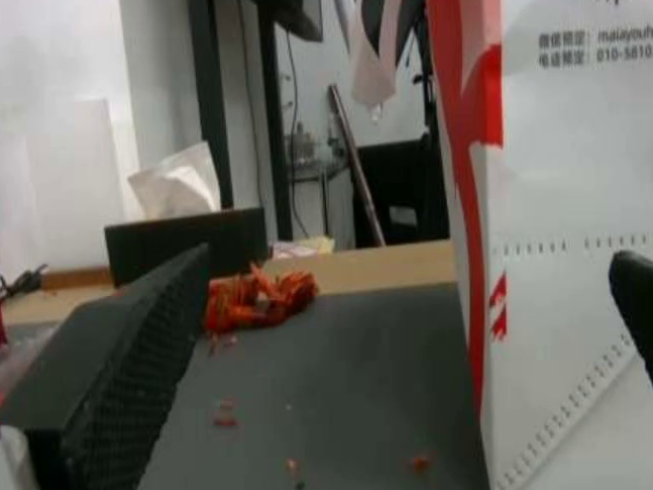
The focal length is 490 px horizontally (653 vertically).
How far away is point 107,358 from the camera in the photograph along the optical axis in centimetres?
9.2

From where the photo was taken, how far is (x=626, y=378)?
0.697 feet

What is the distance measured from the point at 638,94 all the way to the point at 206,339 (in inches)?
17.84

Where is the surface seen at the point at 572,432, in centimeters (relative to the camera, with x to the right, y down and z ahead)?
(11.6, 6.6, 22.1)

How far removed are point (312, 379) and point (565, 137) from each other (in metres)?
0.28

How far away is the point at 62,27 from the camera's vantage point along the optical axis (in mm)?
869

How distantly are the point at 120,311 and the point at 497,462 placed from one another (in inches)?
7.59

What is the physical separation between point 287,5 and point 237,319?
2.839ft

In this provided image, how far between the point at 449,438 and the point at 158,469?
0.19 m

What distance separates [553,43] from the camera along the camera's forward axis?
0.20 meters

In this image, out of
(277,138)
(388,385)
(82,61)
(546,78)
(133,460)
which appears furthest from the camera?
(277,138)

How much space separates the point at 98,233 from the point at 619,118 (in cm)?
86.7

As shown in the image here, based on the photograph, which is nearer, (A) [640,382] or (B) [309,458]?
(A) [640,382]

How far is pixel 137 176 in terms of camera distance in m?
0.78

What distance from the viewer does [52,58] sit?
2.879ft

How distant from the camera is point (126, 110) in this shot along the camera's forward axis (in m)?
0.88

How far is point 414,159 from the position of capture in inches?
104.26

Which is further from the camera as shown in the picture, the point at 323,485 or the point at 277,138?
the point at 277,138

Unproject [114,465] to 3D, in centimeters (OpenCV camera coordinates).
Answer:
(-3.8, 2.9, 9.0)

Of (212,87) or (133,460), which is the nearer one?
(133,460)

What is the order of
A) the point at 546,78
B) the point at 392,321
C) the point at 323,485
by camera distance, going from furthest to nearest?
the point at 392,321, the point at 323,485, the point at 546,78

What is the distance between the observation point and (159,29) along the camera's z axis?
3.224 feet

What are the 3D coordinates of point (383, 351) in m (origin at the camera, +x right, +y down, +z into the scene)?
(0.054, 0.075, 0.457)
